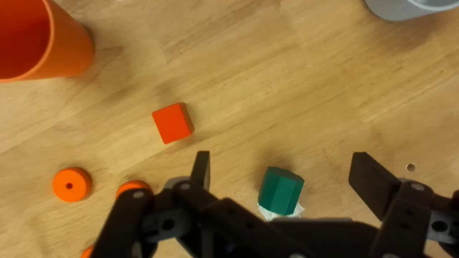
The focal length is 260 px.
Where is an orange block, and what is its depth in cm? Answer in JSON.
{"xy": [171, 117], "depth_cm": 24.6}
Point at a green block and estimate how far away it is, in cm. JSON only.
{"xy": [282, 184], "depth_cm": 25.3}
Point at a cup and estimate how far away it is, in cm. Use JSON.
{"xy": [43, 60], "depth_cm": 18.7}
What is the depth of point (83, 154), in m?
0.28
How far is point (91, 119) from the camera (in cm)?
27.6
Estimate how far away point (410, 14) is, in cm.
24.1
